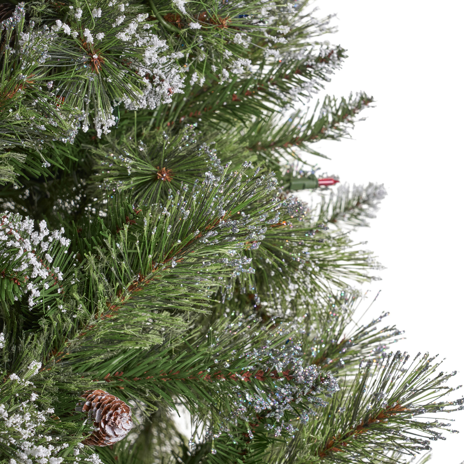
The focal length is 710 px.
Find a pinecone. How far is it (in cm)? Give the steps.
Pixel: (106, 417)
Edge pixels: (91, 390), (117, 441)
Size in the image = √((117 - 91)² + (441 - 390)²) = 57 px
Real size ≈ 4.3 cm
Depth = focal length · real size / size in the image = 710 · 4.3 / 57 = 53.6 cm
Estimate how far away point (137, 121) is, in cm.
69.0
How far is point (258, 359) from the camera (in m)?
0.60
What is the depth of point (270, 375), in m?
0.61
